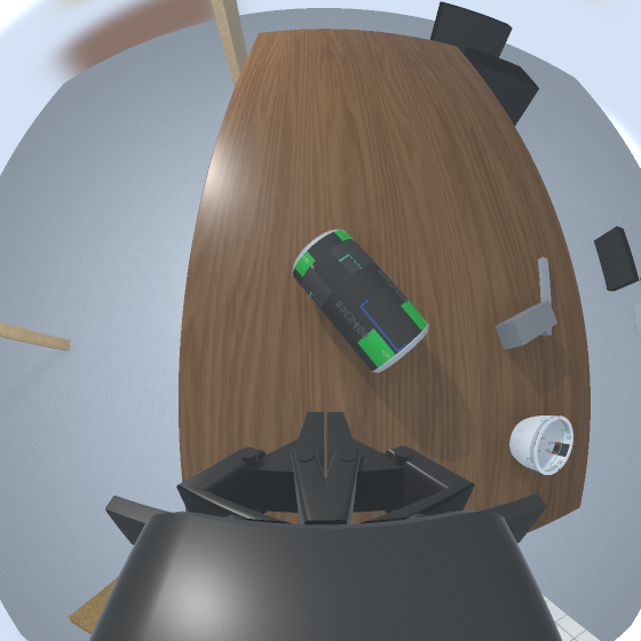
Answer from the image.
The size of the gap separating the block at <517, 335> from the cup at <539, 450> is 0.083 m.
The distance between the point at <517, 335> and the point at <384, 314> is 0.160 m.
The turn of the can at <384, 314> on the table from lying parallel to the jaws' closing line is 52 deg.
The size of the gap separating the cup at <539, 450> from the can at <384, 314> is 0.161 m.
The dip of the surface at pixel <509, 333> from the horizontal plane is 90 deg.
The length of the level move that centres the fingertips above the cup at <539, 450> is 0.248 m.
